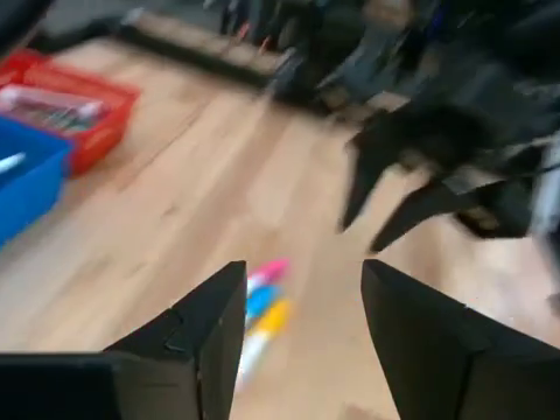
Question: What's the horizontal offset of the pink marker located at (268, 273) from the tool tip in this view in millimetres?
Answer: left by 14

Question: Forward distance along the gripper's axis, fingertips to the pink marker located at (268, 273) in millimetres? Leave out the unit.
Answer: 188

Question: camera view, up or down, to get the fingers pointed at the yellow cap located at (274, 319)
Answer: down

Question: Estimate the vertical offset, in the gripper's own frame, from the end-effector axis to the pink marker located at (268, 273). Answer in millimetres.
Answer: down by 102

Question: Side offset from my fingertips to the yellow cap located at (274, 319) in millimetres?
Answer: left by 9

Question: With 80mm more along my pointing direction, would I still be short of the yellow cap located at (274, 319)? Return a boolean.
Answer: True

